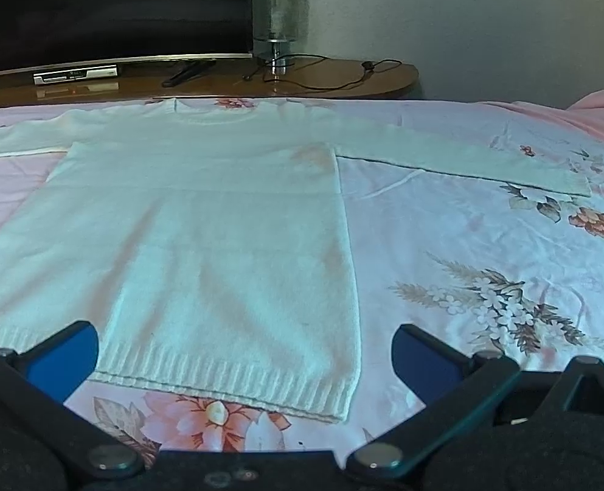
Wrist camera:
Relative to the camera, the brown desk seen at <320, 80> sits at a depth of 1181 millimetres.
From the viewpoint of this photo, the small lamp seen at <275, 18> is 1212 millimetres away.
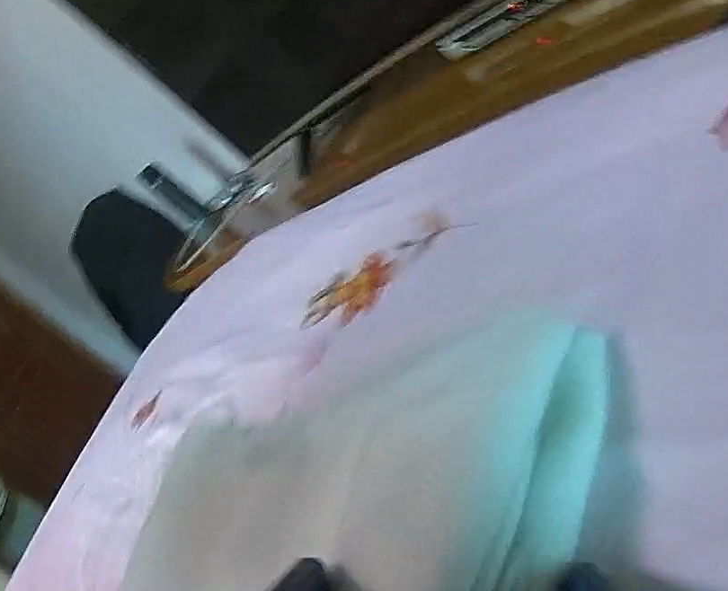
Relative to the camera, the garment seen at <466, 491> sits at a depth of 135 millimetres.
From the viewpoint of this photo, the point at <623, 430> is 169 millimetres away.
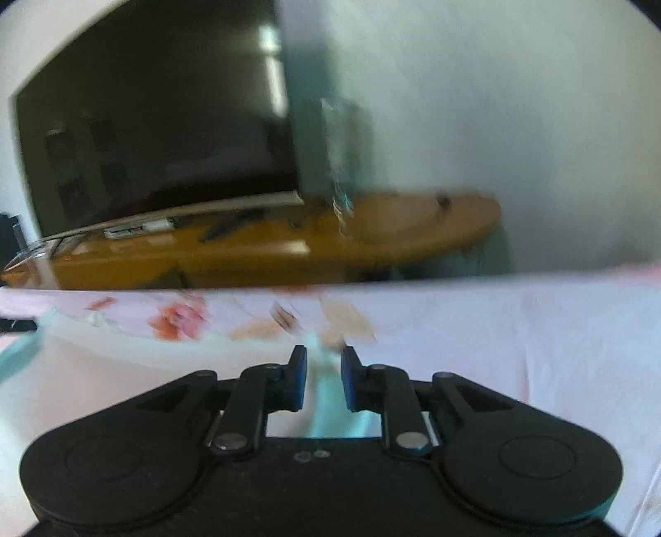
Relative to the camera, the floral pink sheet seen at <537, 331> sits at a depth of 199 millimetres.
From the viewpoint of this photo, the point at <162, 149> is 678 millimetres away.
